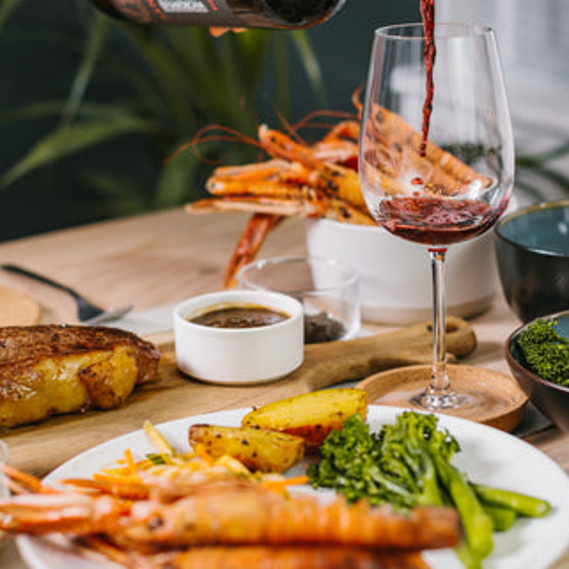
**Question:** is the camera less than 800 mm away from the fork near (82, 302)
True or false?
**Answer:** false

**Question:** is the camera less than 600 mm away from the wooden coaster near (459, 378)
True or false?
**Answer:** false

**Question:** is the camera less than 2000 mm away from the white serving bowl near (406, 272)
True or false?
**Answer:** true

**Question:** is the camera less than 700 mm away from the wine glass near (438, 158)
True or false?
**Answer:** false

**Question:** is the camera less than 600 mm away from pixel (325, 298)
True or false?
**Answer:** false

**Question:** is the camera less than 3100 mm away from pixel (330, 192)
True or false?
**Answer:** true

